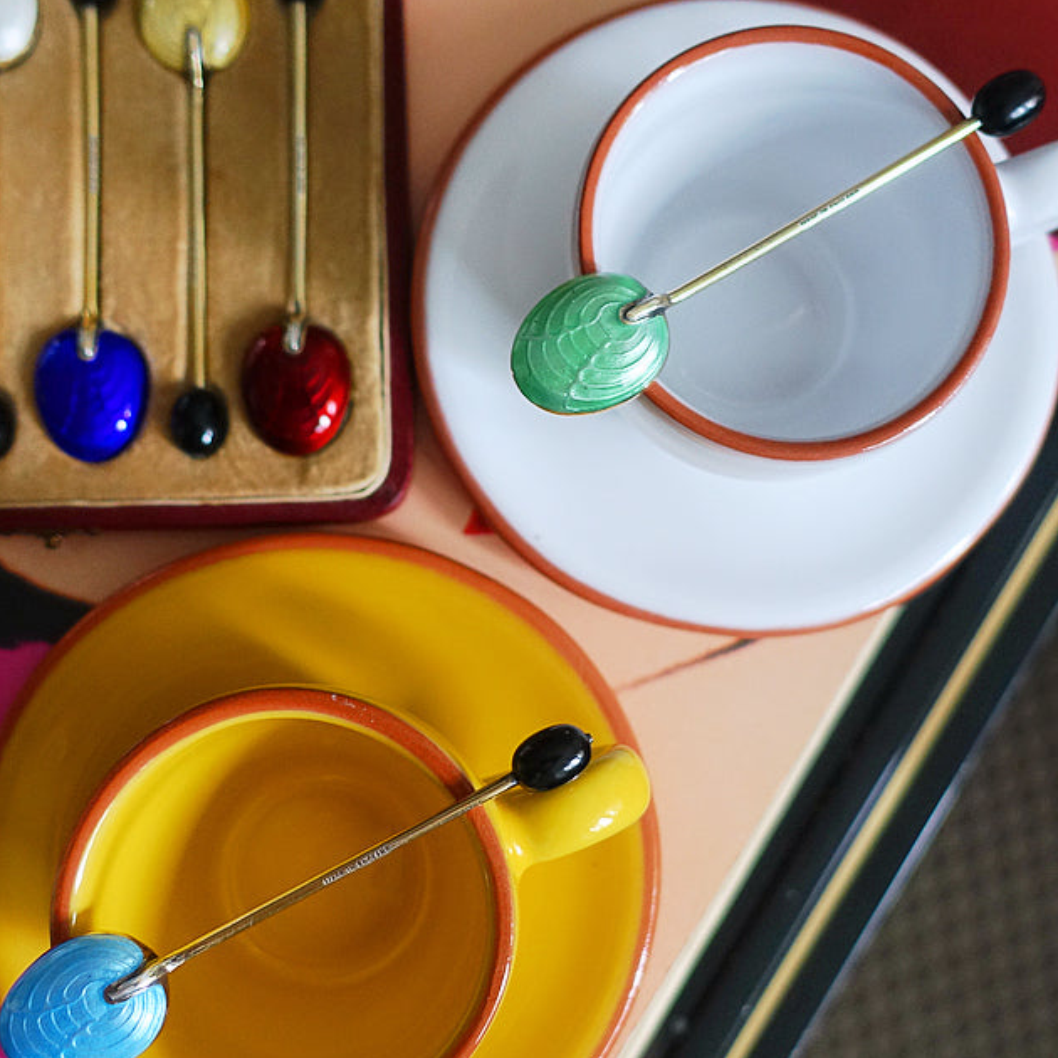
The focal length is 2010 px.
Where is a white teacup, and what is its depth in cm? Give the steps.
Location: (840, 277)
Edge pixels: (583, 187), (1006, 277)
Size in the image = √((1006 − 583)² + (277 − 187)²) = 432 px
Physical size ≈ 7.9 cm
Depth = focal length × physical size ÷ size in the image = 2010 × 7.9 ÷ 432 = 36.8 cm
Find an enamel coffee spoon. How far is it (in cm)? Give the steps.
Location: (125, 981)
Edge pixels: (4, 1047), (588, 739)
Size in the image = √((588 − 4)² + (1047 − 739)²) = 660 px
Physical size ≈ 10.5 cm
Depth = focal length × physical size ÷ size in the image = 2010 × 10.5 ÷ 660 = 32.0 cm
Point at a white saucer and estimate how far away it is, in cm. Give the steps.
Location: (627, 455)
Edge pixels: (445, 183), (929, 581)
Size in the image = √((929 − 445)² + (581 − 183)²) = 627 px
Physical size ≈ 11.5 cm
Depth = focal length × physical size ÷ size in the image = 2010 × 11.5 ÷ 627 = 36.9 cm
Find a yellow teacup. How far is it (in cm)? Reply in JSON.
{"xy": [335, 951], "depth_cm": 36.0}
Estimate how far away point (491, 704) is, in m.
0.368
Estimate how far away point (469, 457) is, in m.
0.366
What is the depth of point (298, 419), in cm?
36.4
